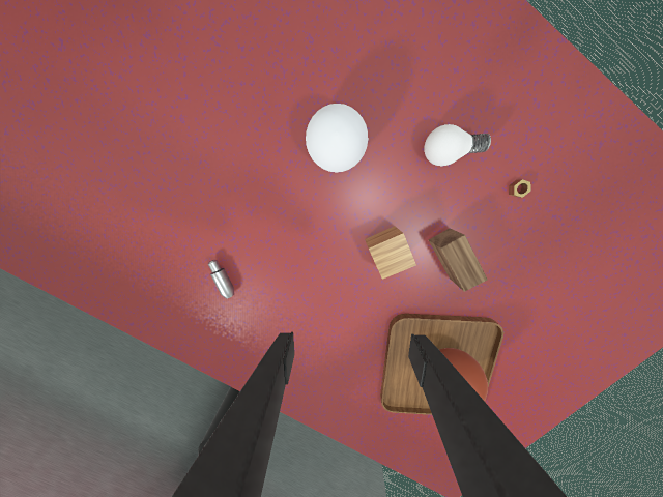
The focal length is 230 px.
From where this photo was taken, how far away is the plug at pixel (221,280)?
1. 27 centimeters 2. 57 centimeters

1

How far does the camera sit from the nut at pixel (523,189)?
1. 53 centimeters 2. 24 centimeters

2

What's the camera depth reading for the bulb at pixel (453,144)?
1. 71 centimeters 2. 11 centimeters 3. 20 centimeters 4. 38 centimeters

3

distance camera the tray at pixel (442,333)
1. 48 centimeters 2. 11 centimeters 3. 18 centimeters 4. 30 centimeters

4

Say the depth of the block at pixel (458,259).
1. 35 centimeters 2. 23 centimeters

2

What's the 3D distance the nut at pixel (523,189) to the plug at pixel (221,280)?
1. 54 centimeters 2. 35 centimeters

2

